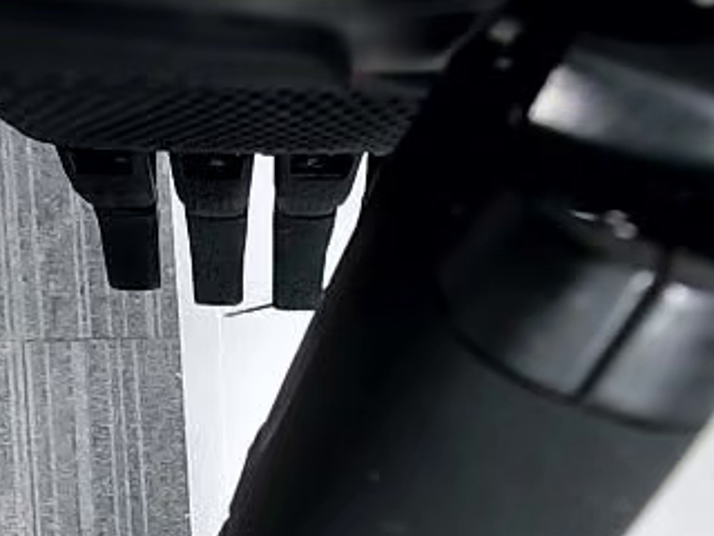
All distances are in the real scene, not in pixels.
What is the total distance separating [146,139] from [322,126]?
0.075 ft

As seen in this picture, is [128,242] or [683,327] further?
[128,242]

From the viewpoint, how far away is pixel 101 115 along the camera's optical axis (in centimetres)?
7.7

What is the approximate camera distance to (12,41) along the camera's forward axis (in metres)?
0.05

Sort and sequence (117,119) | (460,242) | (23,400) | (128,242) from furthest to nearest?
(23,400) > (128,242) > (117,119) > (460,242)

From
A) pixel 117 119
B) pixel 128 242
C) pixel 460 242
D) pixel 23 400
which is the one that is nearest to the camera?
pixel 460 242

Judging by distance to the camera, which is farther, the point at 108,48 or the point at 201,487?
the point at 201,487

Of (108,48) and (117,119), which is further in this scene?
(117,119)

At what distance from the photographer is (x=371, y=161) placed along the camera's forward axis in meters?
0.13

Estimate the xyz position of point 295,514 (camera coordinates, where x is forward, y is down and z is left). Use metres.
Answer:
(0.056, 0.021, 0.005)

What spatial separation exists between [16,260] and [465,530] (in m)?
0.60

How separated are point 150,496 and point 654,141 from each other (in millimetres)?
647

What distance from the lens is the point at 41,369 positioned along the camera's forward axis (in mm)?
569

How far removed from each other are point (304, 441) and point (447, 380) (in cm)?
1.4

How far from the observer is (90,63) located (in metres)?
0.06

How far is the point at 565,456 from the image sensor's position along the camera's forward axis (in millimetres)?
53

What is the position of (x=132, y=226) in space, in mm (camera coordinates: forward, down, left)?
(141, -9, 48)

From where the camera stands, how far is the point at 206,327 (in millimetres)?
610

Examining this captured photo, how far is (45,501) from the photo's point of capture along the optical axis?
55.5 centimetres

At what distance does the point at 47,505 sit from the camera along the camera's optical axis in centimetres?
55.6

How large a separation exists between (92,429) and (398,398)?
0.61 meters

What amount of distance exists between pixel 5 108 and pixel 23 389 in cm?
56.3

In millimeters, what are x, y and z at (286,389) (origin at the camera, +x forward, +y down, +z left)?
(59, 11, 6)
